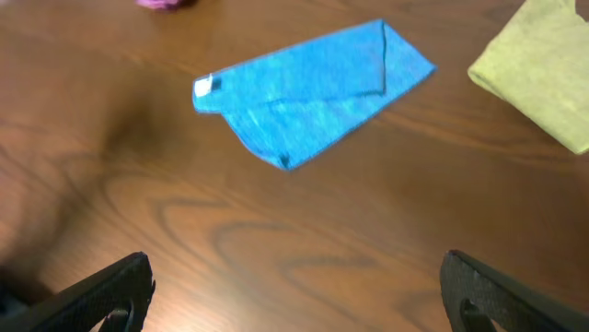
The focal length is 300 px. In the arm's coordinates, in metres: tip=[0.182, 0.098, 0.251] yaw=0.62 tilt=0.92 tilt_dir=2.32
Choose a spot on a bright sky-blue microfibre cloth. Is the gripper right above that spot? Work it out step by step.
Bright sky-blue microfibre cloth: pixel (293, 98)
Spot straight below the gripper: (332, 307)
Offset right in the image: about -0.042 m
Offset up in the image: about 0.283 m
Image right, in the arm's axes = (cos(yaw), sin(yaw)) = (cos(0.62), sin(0.62)) = (0.814, 0.581)
Image up, in the arm's axes = (-sin(yaw), cos(yaw)) = (-0.581, 0.814)
Move = offset right * image right + offset up * image up = -0.042 * (0.814, 0.581) + 0.283 * (-0.581, 0.814) = (-0.199, 0.206) m
Goal = tip + move = (0.182, 0.098) + (-0.199, 0.206) = (-0.017, 0.304) m
Length of the move = sqrt((-0.199)^2 + 0.206^2) = 0.286 m
Lined up (within 0.02 m)? 0.286 >= 0.02, so no
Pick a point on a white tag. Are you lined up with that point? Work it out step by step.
White tag: pixel (203, 84)
Spot straight below the gripper: (332, 307)
Offset right in the image: about -0.182 m
Offset up in the image: about 0.317 m
Image right, in the arm's axes = (cos(yaw), sin(yaw)) = (cos(0.62), sin(0.62)) = (0.814, 0.581)
Image up, in the arm's axes = (-sin(yaw), cos(yaw)) = (-0.581, 0.814)
Move = offset right * image right + offset up * image up = -0.182 * (0.814, 0.581) + 0.317 * (-0.581, 0.814) = (-0.332, 0.152) m
Goal = tip + move = (0.182, 0.098) + (-0.332, 0.152) = (-0.150, 0.250) m
Length of the move = sqrt((-0.332)^2 + 0.152^2) = 0.365 m
Lined up (within 0.02 m)? 0.365 >= 0.02, so no
